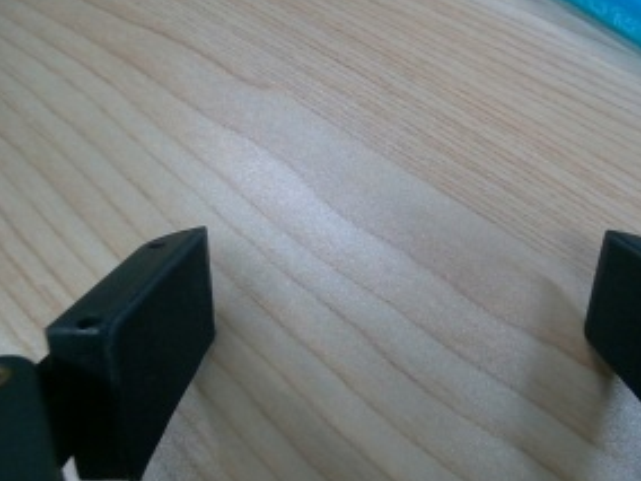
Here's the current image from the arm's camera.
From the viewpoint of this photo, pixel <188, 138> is 0.127 metres away.
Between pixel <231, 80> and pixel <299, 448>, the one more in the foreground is pixel <299, 448>.
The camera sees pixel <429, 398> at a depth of 0.097 metres.
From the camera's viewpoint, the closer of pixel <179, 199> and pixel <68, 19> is pixel <179, 199>.
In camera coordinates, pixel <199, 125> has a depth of 0.129 metres.
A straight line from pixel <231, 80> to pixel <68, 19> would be 0.059 metres long.
